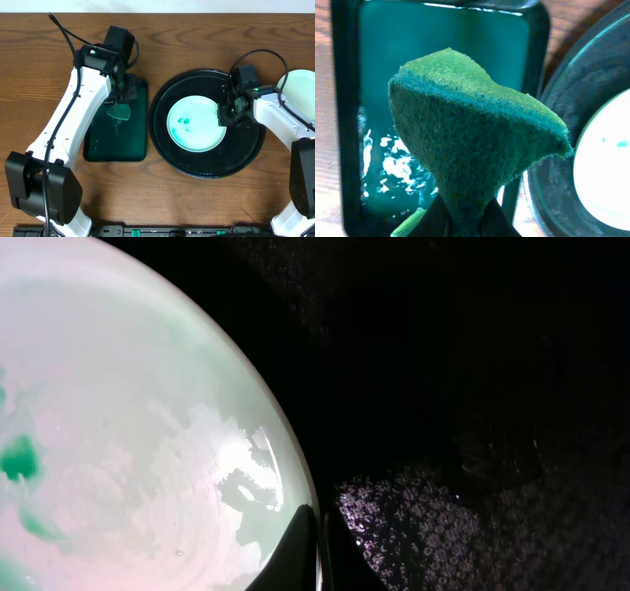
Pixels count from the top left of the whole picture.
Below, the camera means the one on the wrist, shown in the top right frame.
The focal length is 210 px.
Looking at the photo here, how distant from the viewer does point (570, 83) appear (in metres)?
0.232

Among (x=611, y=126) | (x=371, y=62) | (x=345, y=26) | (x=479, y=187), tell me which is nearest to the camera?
(x=479, y=187)

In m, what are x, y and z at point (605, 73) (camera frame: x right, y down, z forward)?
(0.142, -0.048, 0.232)

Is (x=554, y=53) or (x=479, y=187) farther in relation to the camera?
(x=554, y=53)

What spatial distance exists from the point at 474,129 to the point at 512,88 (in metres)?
0.179

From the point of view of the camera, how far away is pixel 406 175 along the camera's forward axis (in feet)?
0.841

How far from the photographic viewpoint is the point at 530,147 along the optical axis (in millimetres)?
69

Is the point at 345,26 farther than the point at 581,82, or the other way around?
the point at 581,82

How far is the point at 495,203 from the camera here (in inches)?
2.90

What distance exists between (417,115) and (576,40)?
218 millimetres

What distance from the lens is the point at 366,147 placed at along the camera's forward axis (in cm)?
24.5

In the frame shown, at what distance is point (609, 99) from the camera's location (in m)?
0.241

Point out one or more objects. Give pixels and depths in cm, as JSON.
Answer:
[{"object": "green sponge", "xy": [470, 137], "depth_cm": 6.5}, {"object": "green tray", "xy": [352, 118], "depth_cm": 22.0}]

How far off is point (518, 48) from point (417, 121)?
18.3 cm

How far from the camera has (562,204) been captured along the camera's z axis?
0.277 m

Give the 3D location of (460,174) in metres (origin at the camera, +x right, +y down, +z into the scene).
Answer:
(-0.004, 0.018, 0.069)

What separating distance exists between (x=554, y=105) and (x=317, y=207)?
0.323 m

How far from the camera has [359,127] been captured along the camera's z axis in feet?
0.772
